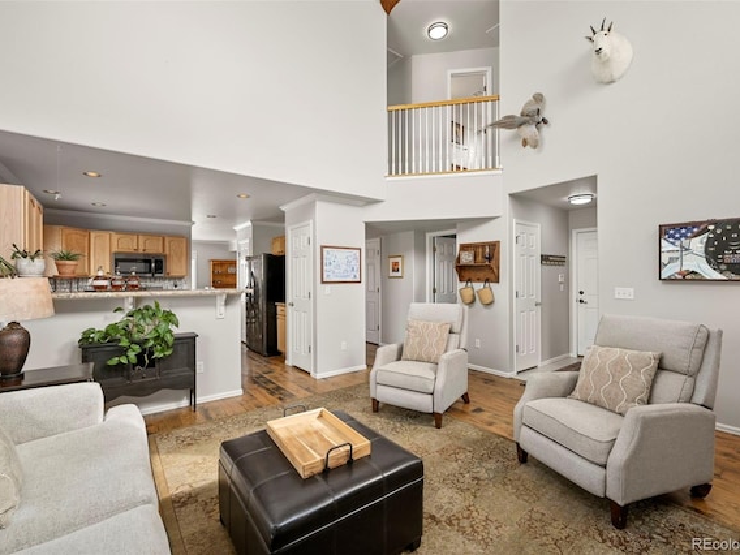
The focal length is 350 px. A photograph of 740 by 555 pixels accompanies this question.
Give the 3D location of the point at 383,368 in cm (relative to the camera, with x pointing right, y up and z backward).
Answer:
(12, -82, -314)

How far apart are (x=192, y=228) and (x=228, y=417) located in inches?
209

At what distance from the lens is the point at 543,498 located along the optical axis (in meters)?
2.02

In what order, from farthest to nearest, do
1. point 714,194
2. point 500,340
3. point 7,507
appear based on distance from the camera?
point 500,340
point 714,194
point 7,507

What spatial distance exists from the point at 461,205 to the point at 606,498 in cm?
338

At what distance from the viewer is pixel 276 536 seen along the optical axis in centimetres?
121

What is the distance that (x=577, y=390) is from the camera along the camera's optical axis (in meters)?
2.32

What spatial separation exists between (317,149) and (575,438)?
11.9 ft

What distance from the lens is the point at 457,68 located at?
580 cm

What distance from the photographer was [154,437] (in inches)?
106

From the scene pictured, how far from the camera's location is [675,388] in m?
2.03

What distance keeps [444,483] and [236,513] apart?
1231 millimetres

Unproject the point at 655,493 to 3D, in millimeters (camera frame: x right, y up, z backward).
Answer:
(1435, -1084, -1793)

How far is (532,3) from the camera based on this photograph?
13.4ft

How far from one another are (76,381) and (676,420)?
3417mm

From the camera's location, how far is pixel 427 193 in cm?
463

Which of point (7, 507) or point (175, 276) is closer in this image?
point (7, 507)

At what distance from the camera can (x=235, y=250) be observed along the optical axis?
9535mm

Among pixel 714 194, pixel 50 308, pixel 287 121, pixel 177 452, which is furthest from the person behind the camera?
pixel 287 121

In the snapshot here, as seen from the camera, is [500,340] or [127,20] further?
[500,340]

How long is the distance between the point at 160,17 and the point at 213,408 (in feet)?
11.7

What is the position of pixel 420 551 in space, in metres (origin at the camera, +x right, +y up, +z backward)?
(0.23, -1.28, -1.62)

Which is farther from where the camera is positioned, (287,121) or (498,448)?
(287,121)
